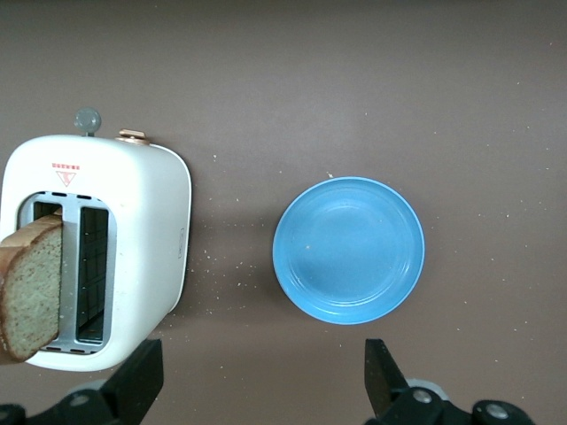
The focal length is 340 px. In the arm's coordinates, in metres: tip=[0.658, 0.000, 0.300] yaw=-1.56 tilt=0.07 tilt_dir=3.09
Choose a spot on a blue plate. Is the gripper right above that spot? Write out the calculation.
Blue plate: pixel (347, 251)
Where the gripper would land: (279, 230)
Error right in the picture ≈ 0.091 m
Error up in the picture ≈ -0.035 m
Picture right, in the arm's axes = (cos(yaw), sin(yaw)) = (cos(-1.56), sin(-1.56)) = (0.011, -1.000)
Picture up, in the arm's axes = (-sin(yaw), cos(yaw)) = (1.000, 0.011)
Move = error right · picture right + error up · picture up = 0.091 · (0.011, -1.000) + (-0.035) · (1.000, 0.011) = (-0.034, -0.091) m
Goal = tip + move = (0.658, 0.000) + (-0.034, -0.091) = (0.624, -0.091) m
Length of the move = √((-0.034)² + (-0.091)²) = 0.097 m
Lined up (within 0.02 m)? 0.097 ≥ 0.02, so no
